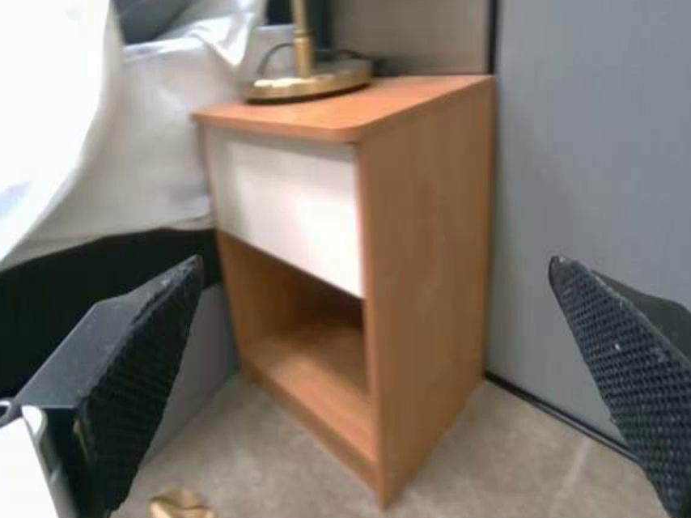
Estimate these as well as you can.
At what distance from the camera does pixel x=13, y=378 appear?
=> 58.1 centimetres
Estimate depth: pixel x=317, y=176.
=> 50.7 centimetres
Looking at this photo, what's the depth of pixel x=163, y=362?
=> 9.7 centimetres
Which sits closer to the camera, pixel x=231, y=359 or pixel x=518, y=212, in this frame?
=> pixel x=518, y=212
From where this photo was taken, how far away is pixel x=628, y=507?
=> 57.8 centimetres
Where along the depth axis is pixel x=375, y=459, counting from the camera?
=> 59.0 centimetres
